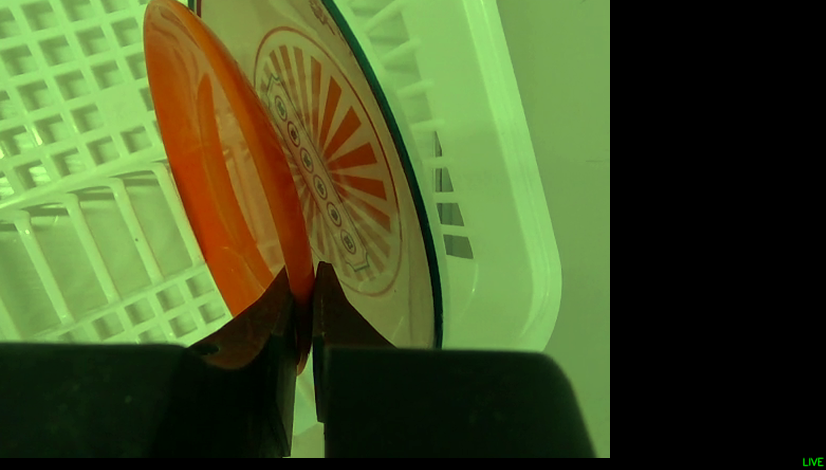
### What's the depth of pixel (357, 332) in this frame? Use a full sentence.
Relative to the camera, pixel (357, 332) sits at a depth of 8.4 centimeters.

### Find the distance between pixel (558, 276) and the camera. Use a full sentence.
From where the picture was taken, pixel (558, 276) is about 19.3 centimeters away.

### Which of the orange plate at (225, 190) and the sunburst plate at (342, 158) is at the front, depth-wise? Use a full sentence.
Comparing the orange plate at (225, 190) and the sunburst plate at (342, 158), the smaller distance from the camera belongs to the sunburst plate.

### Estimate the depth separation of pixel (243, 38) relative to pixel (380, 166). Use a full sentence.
In this image, pixel (243, 38) is behind pixel (380, 166) by roughly 5.0 centimeters.

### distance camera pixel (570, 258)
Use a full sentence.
From the viewpoint of this photo, pixel (570, 258) is 27.2 centimeters away.

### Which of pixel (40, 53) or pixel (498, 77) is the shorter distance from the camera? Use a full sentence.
Comparing pixel (40, 53) with pixel (498, 77), the nearer to the camera is pixel (498, 77).

